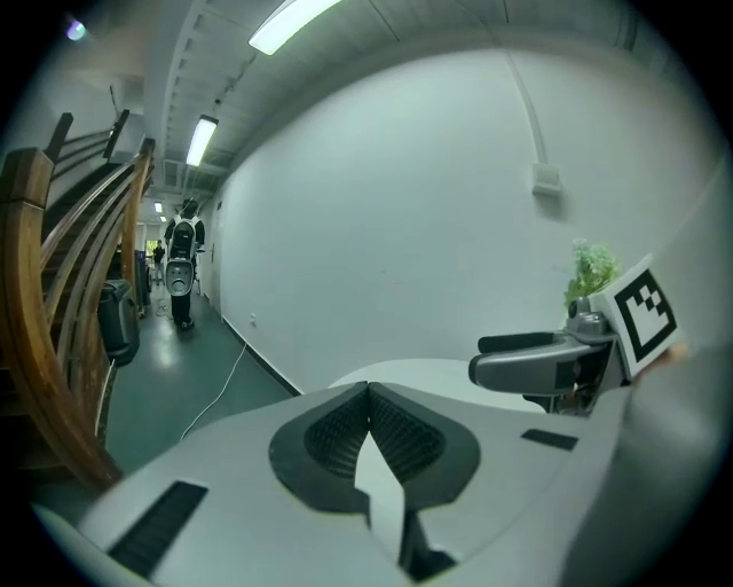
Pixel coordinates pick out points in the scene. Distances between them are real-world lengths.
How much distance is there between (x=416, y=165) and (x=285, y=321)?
3.668ft

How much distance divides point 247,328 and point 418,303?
169.5 centimetres

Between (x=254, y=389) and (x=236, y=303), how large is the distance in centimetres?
103.1

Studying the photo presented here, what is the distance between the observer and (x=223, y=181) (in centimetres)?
197.8

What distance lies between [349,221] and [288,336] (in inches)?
32.92

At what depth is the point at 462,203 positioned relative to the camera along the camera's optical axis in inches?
18.70

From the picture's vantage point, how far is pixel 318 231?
0.834m

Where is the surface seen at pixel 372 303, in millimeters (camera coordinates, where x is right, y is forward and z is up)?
(28, 698, -31)

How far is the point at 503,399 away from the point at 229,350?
2.165 metres

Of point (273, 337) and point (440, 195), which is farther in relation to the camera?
point (273, 337)

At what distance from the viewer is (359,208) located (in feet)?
2.274

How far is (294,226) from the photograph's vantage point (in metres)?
0.946

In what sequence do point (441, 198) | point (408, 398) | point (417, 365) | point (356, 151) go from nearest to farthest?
point (408, 398) → point (417, 365) → point (441, 198) → point (356, 151)

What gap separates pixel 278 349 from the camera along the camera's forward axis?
3.886 feet

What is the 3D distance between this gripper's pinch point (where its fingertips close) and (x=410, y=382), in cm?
27.6

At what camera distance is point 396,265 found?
62.7 cm

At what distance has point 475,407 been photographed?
67 mm

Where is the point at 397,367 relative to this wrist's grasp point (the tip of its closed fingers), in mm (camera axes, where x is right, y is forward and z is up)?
(69, 282, -119)

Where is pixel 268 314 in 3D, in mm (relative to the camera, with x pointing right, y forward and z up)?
(-749, 1220, -147)

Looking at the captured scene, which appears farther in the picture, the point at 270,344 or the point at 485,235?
the point at 270,344

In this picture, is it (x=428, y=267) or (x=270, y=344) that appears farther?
(x=270, y=344)

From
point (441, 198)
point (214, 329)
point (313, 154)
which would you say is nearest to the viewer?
point (441, 198)

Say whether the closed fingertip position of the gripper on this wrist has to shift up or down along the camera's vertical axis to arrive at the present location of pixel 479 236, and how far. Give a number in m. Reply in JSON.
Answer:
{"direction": "up", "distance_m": 0.236}

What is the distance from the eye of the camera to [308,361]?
3.239ft

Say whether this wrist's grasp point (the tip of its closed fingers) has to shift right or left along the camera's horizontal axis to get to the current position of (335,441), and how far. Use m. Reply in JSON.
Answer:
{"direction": "left", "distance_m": 0.023}

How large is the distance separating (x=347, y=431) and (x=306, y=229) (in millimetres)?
972

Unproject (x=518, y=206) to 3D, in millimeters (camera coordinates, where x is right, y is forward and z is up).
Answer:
(455, 382, 266)
